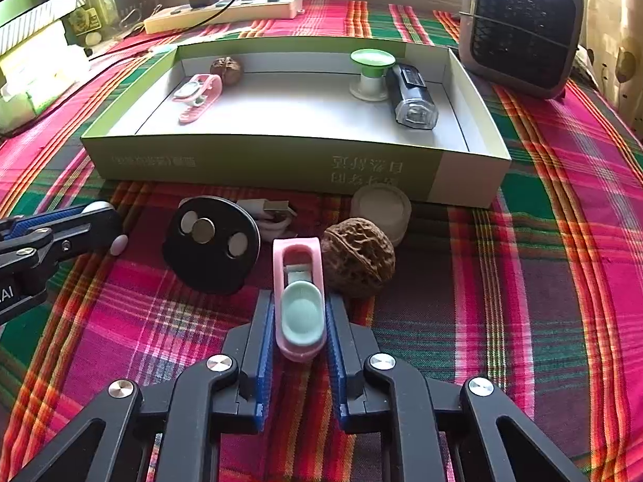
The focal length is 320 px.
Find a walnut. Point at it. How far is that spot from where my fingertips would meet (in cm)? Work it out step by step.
Where the fingertips would meet: at (298, 308), depth: about 12.9 cm
Walnut: at (357, 256), depth: about 11.6 cm
Forward = object depth - fingertip depth = 11.6 - 12.9 = -1.3 cm
Right of the fingertips: about 2.1 cm
Down from the fingertips: about -2.3 cm
Total distance = sqrt(forward^2 + right^2 + down^2) = sqrt((-1.3)^2 + 2.1^2 + (-2.3)^2) = 3.4 cm
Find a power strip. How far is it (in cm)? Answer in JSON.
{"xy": [267, 7], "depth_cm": 38.0}
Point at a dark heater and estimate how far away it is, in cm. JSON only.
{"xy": [521, 7], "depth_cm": 18.0}
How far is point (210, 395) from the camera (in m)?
0.067
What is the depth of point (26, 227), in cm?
12.0
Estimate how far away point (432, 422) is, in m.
0.056
